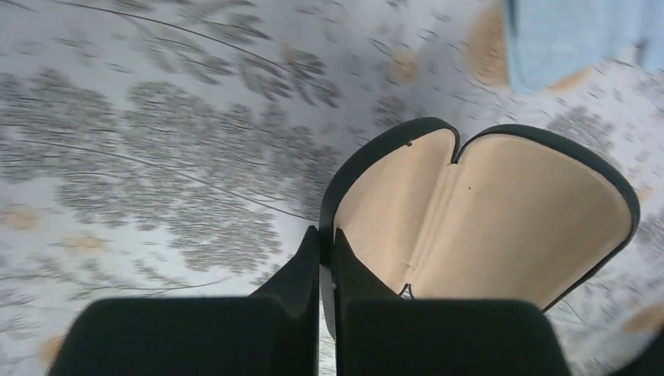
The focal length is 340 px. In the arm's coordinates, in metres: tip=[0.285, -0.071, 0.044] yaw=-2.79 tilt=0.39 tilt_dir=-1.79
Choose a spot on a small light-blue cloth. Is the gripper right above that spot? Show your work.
Small light-blue cloth: at (565, 34)
Going straight down, the gripper lands at: (313, 188)
Gap right in the picture ≈ 0.126 m
Gap up in the picture ≈ 0.074 m
Picture right, in the arm's axes = (cos(yaw), sin(yaw)) = (cos(-2.79), sin(-2.79)) = (-0.939, -0.344)
Picture up, in the arm's axes = (-sin(yaw), cos(yaw)) = (0.344, -0.939)
Move = gap right * picture right + gap up * picture up = 0.126 * (-0.939, -0.344) + 0.074 * (0.344, -0.939) = (-0.093, -0.113) m
Goal = tip + move = (0.285, -0.071) + (-0.093, -0.113) = (0.192, -0.184) m
Length of the move = sqrt((-0.093)^2 + (-0.113)^2) = 0.146 m
Lined up (within 0.02 m)? 0.146 >= 0.02, so no
